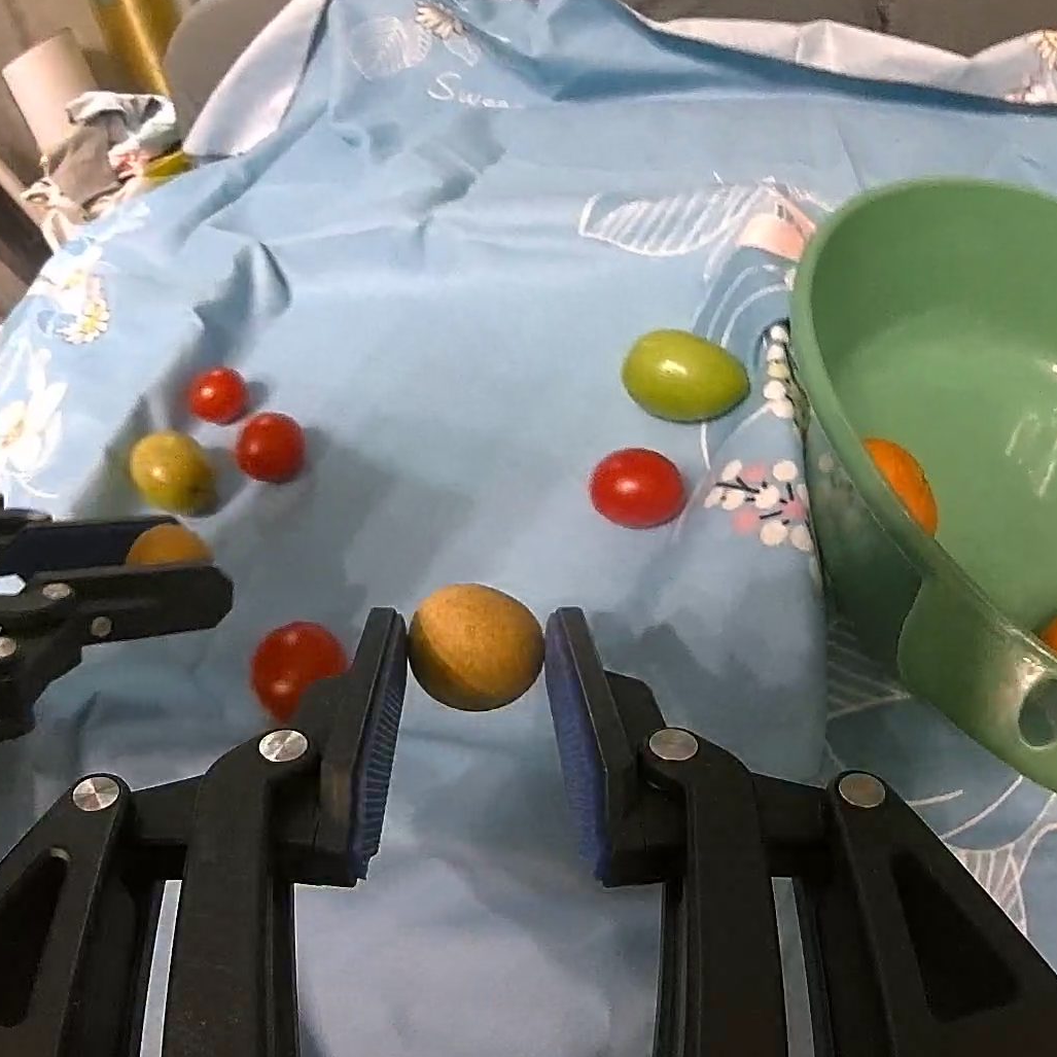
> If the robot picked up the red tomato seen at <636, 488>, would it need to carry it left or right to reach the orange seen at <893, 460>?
Right
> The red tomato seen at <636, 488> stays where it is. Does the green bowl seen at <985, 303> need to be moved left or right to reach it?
Left
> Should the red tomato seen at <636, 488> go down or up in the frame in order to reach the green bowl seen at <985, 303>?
Up
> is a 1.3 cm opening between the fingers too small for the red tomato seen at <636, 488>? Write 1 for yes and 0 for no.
1
